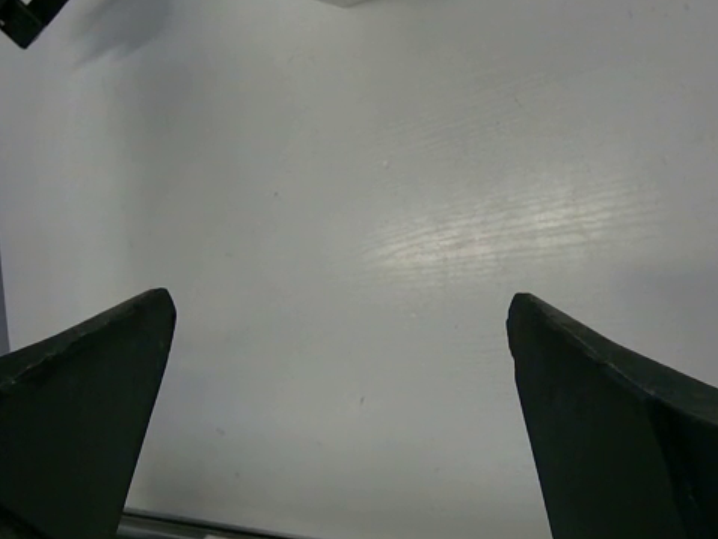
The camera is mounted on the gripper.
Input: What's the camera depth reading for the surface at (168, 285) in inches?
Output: 22.3
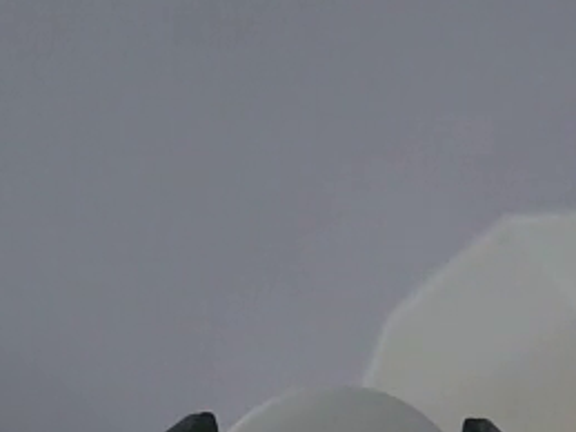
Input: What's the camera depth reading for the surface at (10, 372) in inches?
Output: 33.3
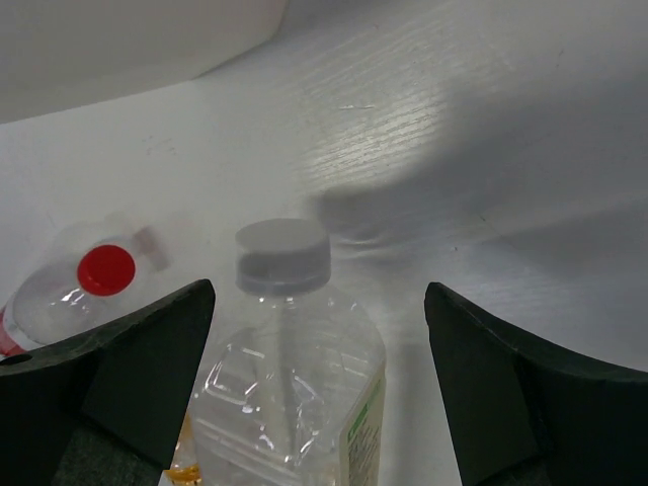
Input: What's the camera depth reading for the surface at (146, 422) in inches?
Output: 3.9
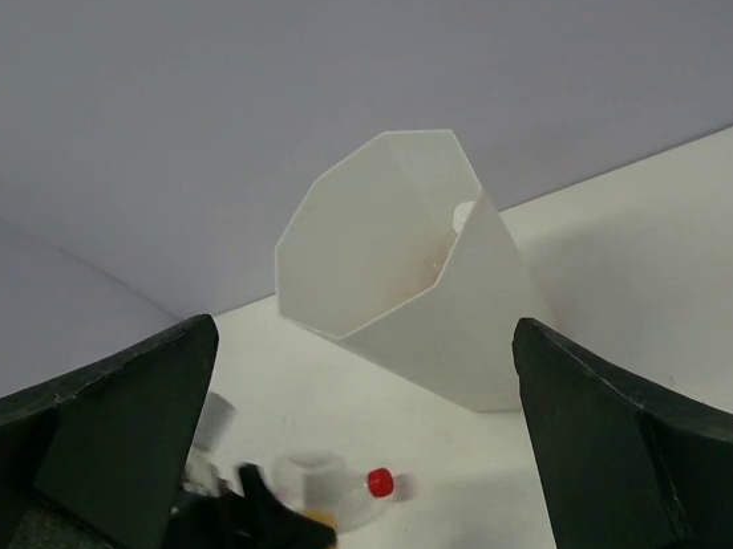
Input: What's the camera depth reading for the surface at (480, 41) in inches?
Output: 21.3
